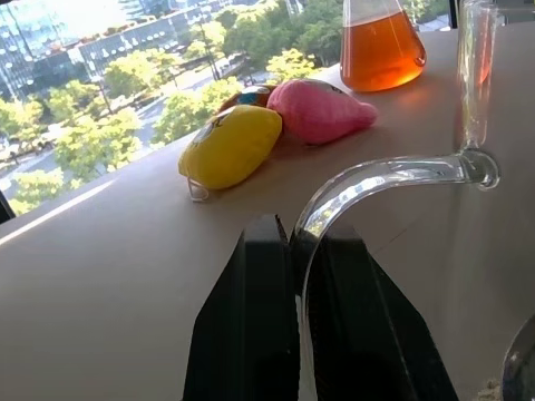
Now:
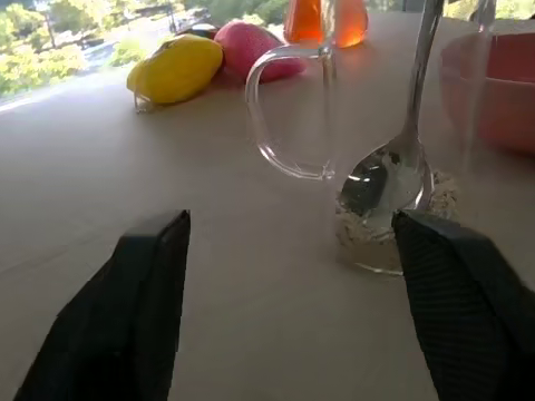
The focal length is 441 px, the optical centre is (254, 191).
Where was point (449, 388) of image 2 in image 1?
on the gripper
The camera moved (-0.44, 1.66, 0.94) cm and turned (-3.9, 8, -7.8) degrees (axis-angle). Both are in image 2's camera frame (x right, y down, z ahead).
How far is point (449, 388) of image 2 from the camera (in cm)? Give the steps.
Same point in image 1: it moves with the camera, so can't triangulate
Estimated depth ≈ 7.5 cm
